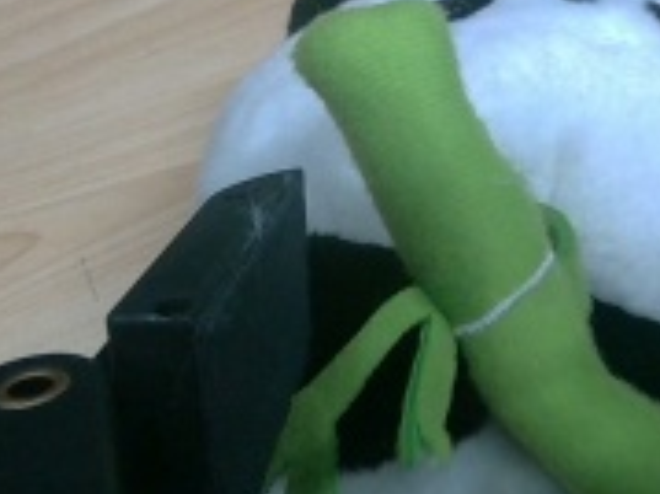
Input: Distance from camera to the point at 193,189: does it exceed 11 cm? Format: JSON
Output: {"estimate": true}
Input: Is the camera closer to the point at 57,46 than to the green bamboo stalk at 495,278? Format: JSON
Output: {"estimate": false}
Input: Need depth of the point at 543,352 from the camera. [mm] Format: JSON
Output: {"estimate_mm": 113}
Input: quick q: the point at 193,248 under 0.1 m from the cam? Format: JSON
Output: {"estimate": true}
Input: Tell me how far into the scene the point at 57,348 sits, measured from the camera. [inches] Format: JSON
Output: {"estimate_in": 9.0}
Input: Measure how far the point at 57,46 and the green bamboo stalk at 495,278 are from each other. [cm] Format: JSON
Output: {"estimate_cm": 21.6}
